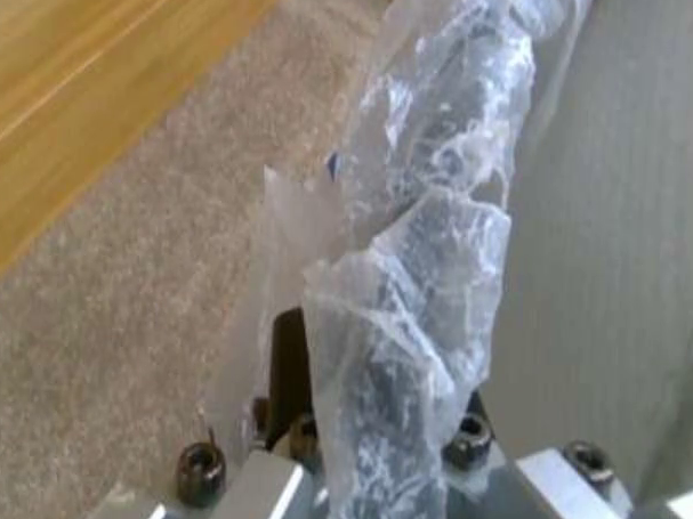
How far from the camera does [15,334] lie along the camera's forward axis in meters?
0.370

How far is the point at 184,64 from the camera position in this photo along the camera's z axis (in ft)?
1.606

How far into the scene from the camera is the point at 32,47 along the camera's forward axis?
0.375 m

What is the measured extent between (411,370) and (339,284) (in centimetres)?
1.8

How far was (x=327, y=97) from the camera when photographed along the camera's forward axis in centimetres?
56.0

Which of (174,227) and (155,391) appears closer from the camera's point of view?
(155,391)

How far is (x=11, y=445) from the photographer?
1.106ft

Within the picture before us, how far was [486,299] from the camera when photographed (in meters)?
0.107

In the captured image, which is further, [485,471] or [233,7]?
[233,7]

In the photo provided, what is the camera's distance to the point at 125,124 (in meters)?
0.447

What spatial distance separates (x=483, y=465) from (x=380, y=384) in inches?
0.91

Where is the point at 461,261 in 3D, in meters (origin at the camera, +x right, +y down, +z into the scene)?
(0.022, 0.001, 0.107)

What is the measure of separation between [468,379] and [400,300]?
17mm

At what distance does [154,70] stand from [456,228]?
406mm

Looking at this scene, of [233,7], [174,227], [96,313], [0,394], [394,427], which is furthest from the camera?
[233,7]

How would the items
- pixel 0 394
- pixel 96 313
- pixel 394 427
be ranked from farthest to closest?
pixel 96 313 > pixel 0 394 > pixel 394 427

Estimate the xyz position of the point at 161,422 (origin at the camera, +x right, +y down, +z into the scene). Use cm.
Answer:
(-12.7, 8.5, 37.0)

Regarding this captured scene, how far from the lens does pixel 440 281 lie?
10.6cm

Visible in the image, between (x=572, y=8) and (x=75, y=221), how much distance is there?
15.33 inches

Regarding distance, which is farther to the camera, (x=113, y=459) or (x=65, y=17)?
(x=65, y=17)

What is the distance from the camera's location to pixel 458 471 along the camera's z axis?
0.101 m

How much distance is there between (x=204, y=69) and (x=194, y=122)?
5.0 cm

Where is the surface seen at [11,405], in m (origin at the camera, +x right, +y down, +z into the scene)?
(-0.222, 0.073, 0.348)
